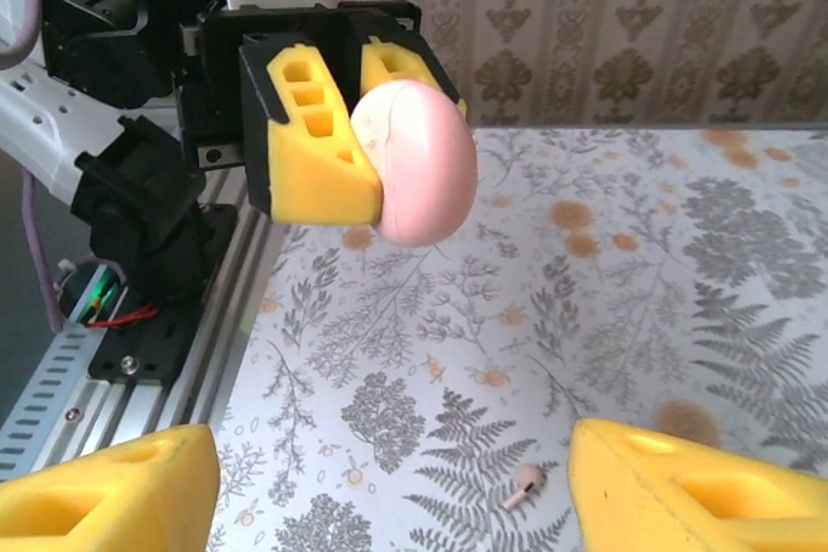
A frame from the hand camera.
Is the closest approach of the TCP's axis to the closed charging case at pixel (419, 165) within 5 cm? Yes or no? Yes.
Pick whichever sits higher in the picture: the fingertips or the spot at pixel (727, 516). The fingertips.
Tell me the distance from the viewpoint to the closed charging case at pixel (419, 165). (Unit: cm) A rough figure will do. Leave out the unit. 15
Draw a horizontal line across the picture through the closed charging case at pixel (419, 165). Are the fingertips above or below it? Below.
